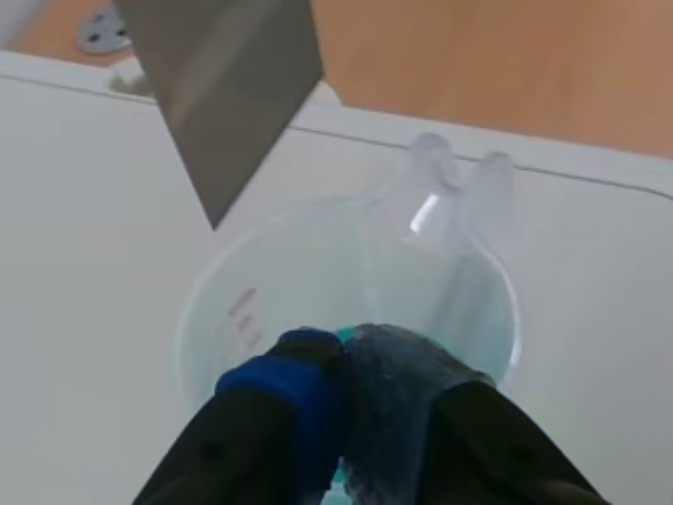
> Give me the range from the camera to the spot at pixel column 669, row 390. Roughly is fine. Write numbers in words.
Twenty-nine centimetres
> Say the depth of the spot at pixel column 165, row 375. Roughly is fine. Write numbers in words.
Thirty-three centimetres
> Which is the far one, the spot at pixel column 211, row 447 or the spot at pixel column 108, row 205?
The spot at pixel column 108, row 205
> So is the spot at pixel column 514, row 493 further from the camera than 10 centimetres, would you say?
No
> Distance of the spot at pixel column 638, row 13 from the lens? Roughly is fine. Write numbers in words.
Seventy-one centimetres
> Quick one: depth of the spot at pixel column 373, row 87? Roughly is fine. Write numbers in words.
Seventy-one centimetres
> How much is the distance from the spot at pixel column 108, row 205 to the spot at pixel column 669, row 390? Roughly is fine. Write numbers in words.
Twenty-five centimetres
